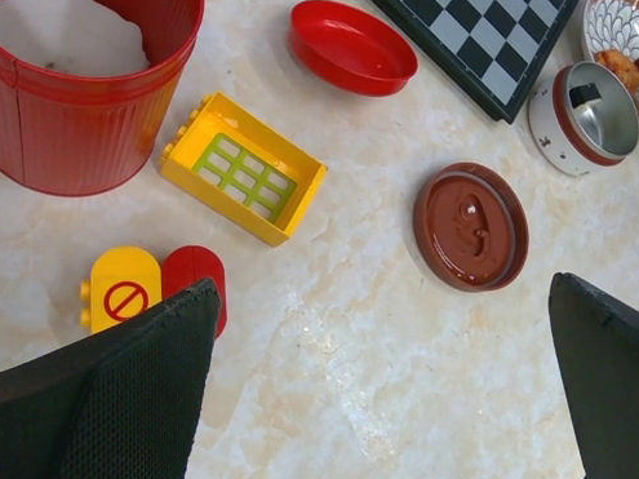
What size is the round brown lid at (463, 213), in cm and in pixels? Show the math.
Real span ≈ 11.7 cm
Edges: (442, 170), (500, 287)
Span in the image = √((500 − 442)² + (287 − 170)²) = 131 px
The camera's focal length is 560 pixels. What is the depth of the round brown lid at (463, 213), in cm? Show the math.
Distance from the camera = focal length × real span / span in the image = 560 × 11.7 / 131 = 50.0 cm
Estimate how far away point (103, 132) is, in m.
0.279
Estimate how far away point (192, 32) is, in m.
0.261
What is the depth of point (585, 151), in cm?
55.8
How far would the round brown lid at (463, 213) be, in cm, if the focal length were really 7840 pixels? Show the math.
Distance from the camera = focal length × real span / span in the image = 7840 × 11.7 / 131 = 700.2 cm
